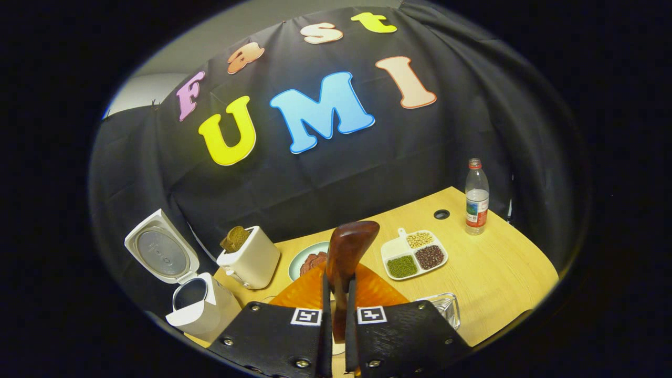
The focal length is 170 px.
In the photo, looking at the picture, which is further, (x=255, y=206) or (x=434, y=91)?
(x=255, y=206)

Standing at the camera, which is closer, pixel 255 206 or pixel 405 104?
pixel 405 104

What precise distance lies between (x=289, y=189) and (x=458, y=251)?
0.667 m

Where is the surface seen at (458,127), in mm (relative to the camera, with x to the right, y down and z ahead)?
(526, -321, 537)

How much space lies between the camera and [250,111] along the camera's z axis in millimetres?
578

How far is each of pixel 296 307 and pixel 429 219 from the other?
56.3cm

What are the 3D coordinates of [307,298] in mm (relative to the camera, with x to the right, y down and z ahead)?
(-17, 71, 80)

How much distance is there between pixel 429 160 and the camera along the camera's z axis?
62.1cm

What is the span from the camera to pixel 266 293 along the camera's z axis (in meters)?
0.426

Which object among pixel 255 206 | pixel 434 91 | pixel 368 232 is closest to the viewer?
pixel 368 232

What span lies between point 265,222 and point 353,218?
43.0cm

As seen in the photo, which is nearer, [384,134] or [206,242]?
[384,134]

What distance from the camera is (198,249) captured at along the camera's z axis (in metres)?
0.852

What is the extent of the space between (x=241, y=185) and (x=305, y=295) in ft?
2.480

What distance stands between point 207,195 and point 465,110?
133.0cm

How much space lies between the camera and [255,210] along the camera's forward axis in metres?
0.743

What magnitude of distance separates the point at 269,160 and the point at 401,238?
60.5cm

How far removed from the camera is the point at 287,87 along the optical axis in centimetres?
54.2

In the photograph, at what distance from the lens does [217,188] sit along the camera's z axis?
0.703 metres

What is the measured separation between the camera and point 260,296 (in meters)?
0.414

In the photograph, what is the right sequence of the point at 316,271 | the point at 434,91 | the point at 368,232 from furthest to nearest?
the point at 434,91, the point at 316,271, the point at 368,232

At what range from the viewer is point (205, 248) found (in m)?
0.843

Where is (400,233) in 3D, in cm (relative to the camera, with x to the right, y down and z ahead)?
(20.5, 14.8, 49.7)
